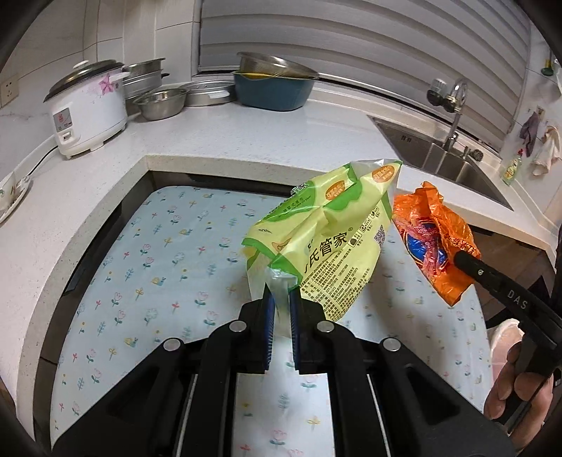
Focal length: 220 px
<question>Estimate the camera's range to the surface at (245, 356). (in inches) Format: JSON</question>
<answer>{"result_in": 2.6}</answer>
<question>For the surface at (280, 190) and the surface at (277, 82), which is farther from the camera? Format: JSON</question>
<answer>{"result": "surface at (277, 82)"}</answer>
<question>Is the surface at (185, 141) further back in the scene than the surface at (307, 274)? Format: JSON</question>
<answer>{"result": true}</answer>
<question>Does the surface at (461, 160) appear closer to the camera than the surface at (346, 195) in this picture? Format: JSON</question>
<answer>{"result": false}</answer>
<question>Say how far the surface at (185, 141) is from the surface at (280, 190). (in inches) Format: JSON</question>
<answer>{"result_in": 9.1}</answer>
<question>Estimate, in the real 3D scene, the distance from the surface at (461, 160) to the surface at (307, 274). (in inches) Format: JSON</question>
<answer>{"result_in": 39.6}</answer>
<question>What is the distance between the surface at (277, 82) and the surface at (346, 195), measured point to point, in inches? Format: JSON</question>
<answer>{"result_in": 20.9}</answer>
